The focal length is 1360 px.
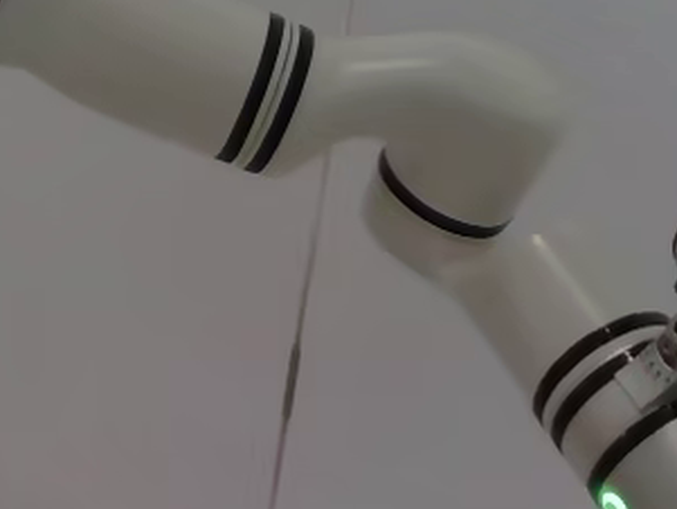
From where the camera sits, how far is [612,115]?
0.87m

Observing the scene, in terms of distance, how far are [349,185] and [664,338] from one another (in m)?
0.37

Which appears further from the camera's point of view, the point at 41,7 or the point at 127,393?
the point at 127,393

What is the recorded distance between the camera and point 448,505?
0.86 metres

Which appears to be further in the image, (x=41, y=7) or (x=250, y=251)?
(x=250, y=251)

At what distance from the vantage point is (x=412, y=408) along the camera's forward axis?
848 mm

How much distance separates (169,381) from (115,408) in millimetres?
35

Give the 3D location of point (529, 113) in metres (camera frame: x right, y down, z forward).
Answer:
(0.069, -0.051, 0.490)

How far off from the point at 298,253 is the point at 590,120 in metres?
0.21

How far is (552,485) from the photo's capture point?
0.88 metres

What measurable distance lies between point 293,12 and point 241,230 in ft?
0.44

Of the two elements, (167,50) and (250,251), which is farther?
(250,251)

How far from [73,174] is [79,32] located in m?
0.35

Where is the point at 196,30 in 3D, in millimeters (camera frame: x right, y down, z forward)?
(-47, -74, 452)

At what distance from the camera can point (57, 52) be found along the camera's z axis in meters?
0.44

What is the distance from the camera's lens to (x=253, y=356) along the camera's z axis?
2.678 ft

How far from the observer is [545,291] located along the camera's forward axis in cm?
51.0

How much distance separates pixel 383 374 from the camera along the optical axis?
2.762 feet

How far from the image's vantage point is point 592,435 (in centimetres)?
48.5

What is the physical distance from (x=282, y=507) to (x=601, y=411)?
1.242 feet

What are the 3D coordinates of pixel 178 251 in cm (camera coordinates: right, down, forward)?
(-9.4, -0.2, 80.0)
